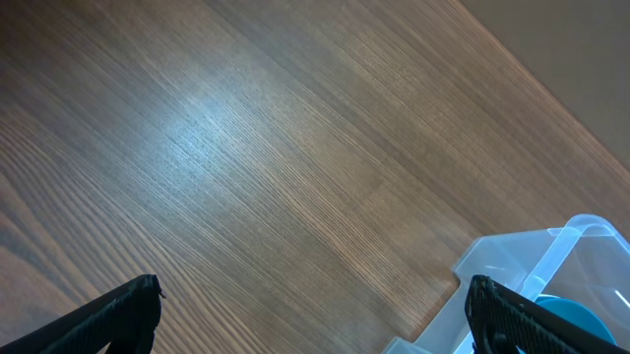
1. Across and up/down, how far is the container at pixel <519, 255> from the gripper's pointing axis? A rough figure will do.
Right: 23 cm, down: 16 cm.
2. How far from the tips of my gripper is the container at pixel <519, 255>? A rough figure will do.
Roughly 35 cm.
